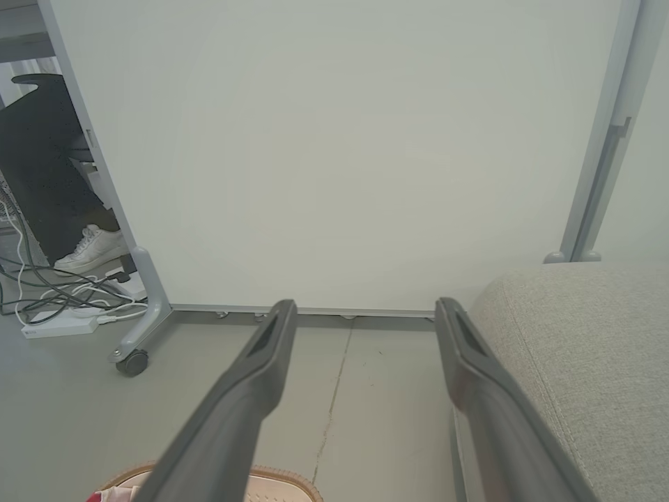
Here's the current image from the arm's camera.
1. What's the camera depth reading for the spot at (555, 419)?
Estimated at 253 millimetres.
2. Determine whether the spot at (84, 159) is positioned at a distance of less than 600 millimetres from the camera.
no
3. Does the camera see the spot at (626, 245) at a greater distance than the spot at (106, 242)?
no
